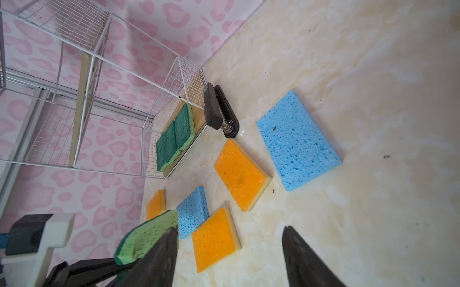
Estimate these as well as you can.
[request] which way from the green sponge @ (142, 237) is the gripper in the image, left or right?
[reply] Right
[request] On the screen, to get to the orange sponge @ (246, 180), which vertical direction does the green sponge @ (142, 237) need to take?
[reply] Up
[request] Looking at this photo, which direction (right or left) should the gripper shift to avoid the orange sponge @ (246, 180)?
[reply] Left
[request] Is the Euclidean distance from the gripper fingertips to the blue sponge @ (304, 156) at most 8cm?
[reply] No
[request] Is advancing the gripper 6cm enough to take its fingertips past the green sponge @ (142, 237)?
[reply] No
